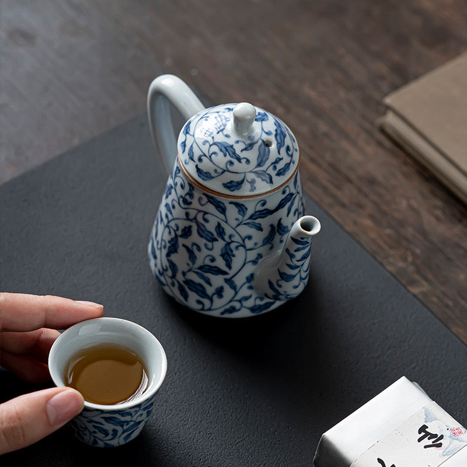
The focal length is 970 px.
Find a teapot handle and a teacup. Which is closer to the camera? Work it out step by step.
Teapot handle: pixel (162, 113), depth ≈ 56.7 cm
Teacup: pixel (116, 414), depth ≈ 48.2 cm
Comparison: 48.2 < 56.7
Closer to the camera: teacup
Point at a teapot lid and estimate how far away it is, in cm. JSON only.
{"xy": [238, 150], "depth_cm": 50.0}
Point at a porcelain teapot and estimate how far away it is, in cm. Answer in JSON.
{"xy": [226, 206], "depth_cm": 50.7}
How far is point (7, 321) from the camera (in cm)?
51.7
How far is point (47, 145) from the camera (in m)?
0.68
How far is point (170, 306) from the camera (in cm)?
58.7
